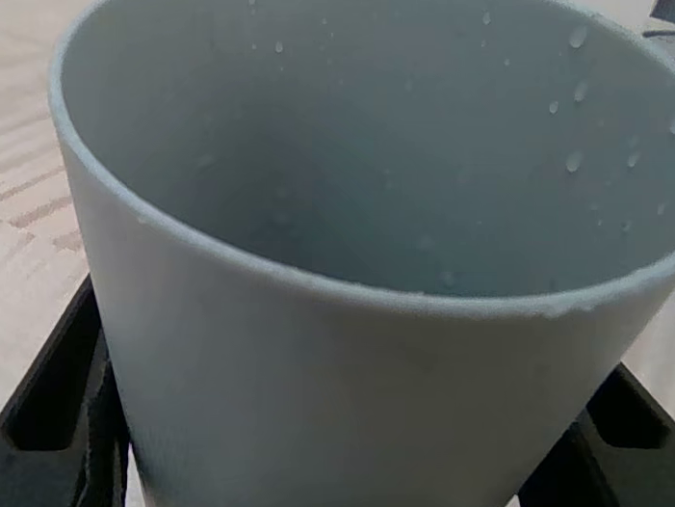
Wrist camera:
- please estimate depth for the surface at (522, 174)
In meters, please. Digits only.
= 0.118
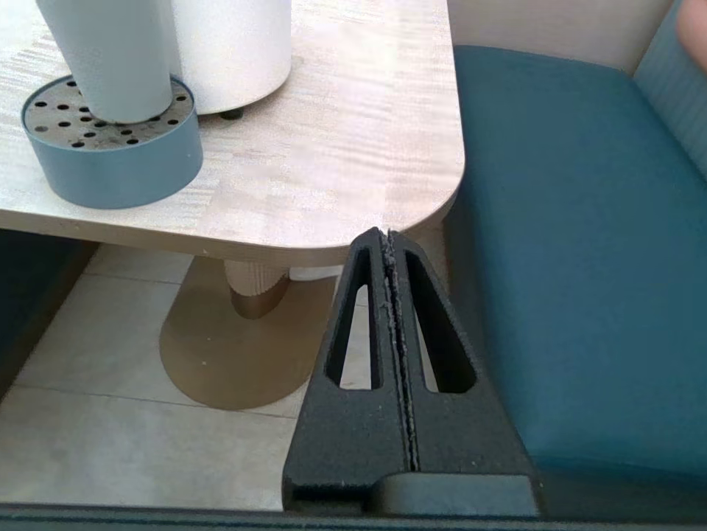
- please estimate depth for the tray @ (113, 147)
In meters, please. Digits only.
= 0.312
